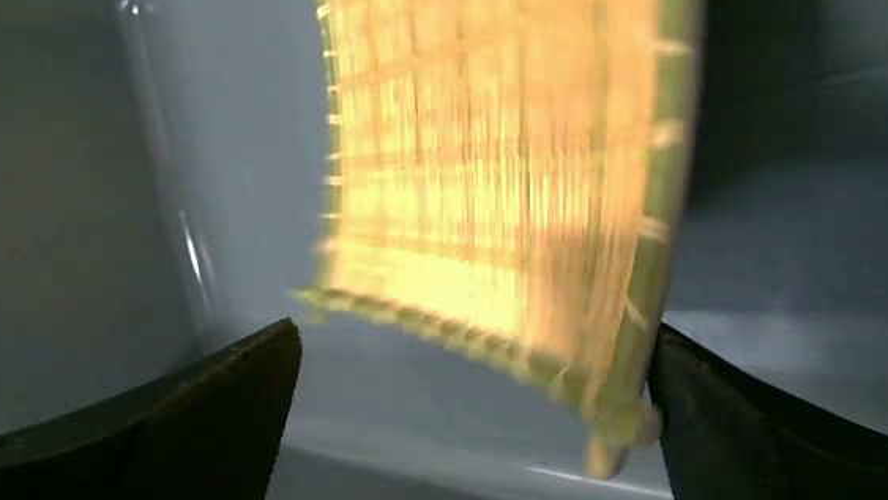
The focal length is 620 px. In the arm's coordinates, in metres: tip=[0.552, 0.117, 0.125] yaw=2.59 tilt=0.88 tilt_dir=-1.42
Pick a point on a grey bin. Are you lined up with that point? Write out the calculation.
Grey bin: at (150, 74)
Going straight down, the gripper lands at: (642, 260)
Offset right in the image ≈ -0.358 m
Offset up in the image ≈ 0.074 m
Image right, in the arm's axes = (cos(yaw), sin(yaw)) = (cos(2.59), sin(2.59)) = (-0.852, 0.524)
Image up, in the arm's axes = (-sin(yaw), cos(yaw)) = (-0.524, -0.852)
Move = offset right · image right + offset up · image up = -0.358 · (-0.852, 0.524) + 0.074 · (-0.524, -0.852) = (0.266, -0.251) m
Target = tip + move = (0.552, 0.117) + (0.266, -0.251) = (0.818, -0.134) m
Length of the move = √(0.266² + (-0.251)²) = 0.366 m
Lined up (within 0.02 m)? 0.366 ≥ 0.02, so no
